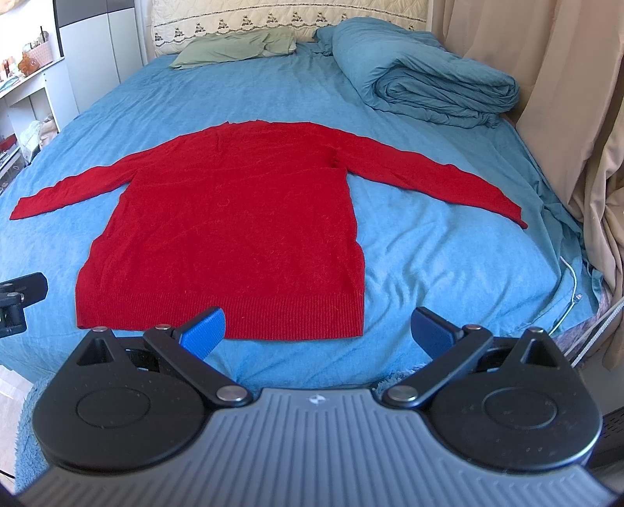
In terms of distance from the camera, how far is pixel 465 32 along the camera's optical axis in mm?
912

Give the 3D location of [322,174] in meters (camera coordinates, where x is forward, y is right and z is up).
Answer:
(0.541, 0.011, 0.132)

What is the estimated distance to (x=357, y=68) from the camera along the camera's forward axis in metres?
0.76

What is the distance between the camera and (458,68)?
0.66m

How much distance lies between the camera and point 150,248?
409mm

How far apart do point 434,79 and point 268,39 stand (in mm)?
1017

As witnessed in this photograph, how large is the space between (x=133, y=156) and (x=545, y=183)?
105.0 centimetres

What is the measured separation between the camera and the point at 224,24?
140.7 centimetres

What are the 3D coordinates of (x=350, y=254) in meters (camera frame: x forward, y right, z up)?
(0.417, 0.049, -0.013)

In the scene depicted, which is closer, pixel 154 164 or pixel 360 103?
pixel 154 164

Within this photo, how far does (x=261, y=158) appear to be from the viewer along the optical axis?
0.58 meters

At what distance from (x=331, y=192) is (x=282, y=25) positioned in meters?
1.61

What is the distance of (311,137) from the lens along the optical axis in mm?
635

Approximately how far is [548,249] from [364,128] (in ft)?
1.68

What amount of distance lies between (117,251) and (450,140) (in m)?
0.79

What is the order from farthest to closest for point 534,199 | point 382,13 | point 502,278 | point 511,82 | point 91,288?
point 382,13, point 511,82, point 534,199, point 502,278, point 91,288

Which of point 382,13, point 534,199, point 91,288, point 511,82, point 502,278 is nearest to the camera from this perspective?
point 91,288

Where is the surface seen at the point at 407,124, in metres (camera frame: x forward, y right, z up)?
(0.704, 0.241, 0.320)

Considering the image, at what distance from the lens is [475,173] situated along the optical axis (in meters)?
0.58

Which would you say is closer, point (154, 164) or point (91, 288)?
point (91, 288)

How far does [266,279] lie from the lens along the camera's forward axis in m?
0.39
